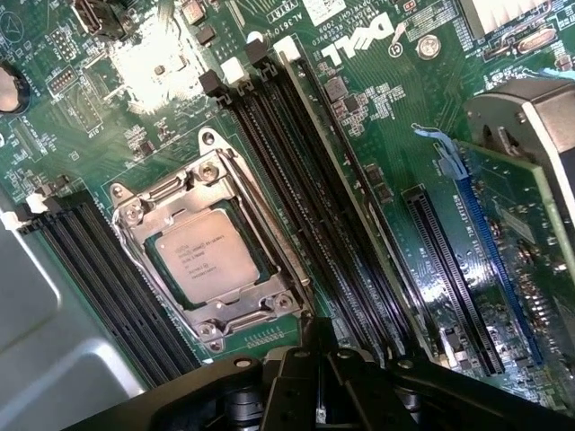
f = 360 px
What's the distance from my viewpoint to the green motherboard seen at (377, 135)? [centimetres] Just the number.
14.0

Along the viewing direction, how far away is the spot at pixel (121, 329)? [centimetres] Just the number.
19.7

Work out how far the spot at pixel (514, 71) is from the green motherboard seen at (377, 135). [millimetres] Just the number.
51

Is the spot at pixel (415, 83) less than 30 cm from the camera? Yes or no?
Yes

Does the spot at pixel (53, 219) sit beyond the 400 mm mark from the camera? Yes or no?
No

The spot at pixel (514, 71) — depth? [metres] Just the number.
0.124

